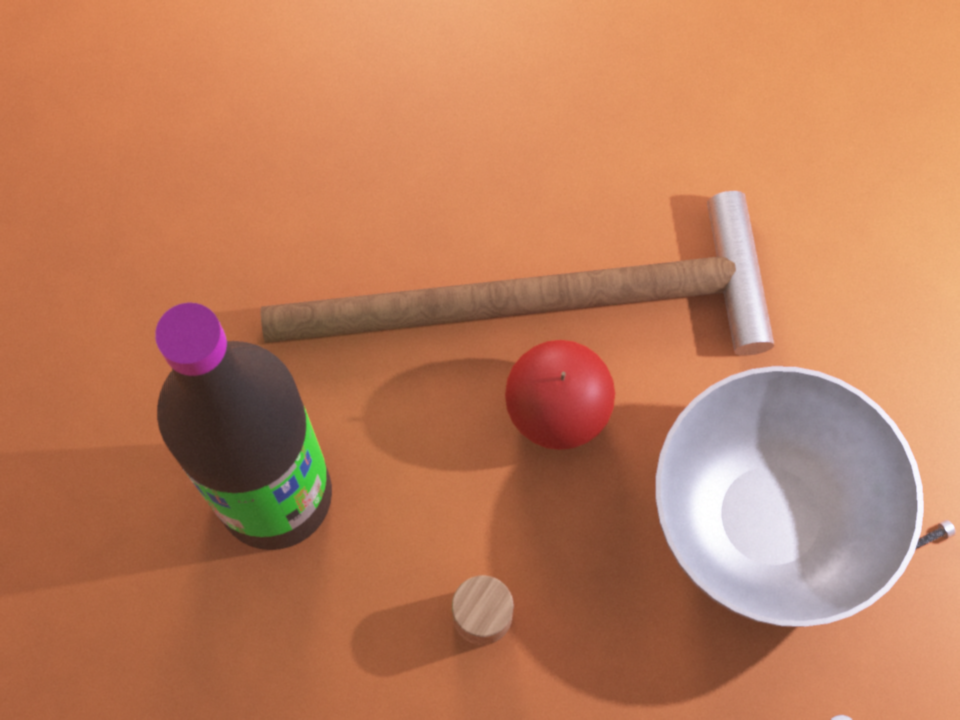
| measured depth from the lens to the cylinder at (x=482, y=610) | 90.0 cm |
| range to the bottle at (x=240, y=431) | 75.0 cm |
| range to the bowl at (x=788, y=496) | 95.6 cm |
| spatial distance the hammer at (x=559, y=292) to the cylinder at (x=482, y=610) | 22.0 cm |
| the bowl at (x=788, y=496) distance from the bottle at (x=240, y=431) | 38.6 cm |
